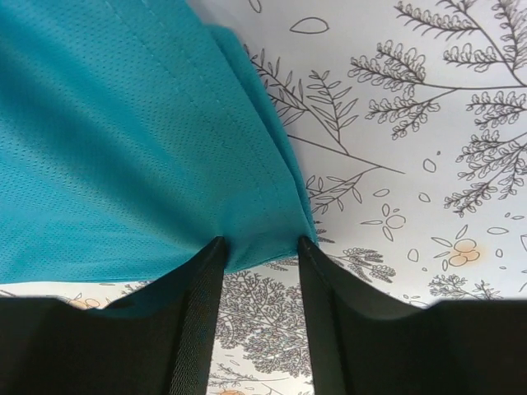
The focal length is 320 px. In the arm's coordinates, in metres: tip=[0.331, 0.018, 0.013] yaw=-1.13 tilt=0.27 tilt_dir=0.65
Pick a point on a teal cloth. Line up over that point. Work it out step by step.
Teal cloth: at (145, 148)
Going straight down, the gripper lands at: (260, 242)
Gap right in the picture ≈ -0.044 m
Gap up in the picture ≈ 0.046 m
Picture right, in the arm's axes = (cos(yaw), sin(yaw)) = (cos(-1.13), sin(-1.13)) = (0.427, -0.904)
Picture up, in the arm's axes = (-sin(yaw), cos(yaw)) = (0.904, 0.427)
Move = gap right * picture right + gap up * picture up = -0.044 * (0.427, -0.904) + 0.046 * (0.904, 0.427) = (0.023, 0.059) m
New position = tip + move = (0.331, 0.018) + (0.023, 0.059) = (0.354, 0.077) m
Distance to move = sqrt(0.023^2 + 0.059^2) = 0.063 m
Lined up before moving (within 0.02 m)? 0.063 >= 0.02, so no
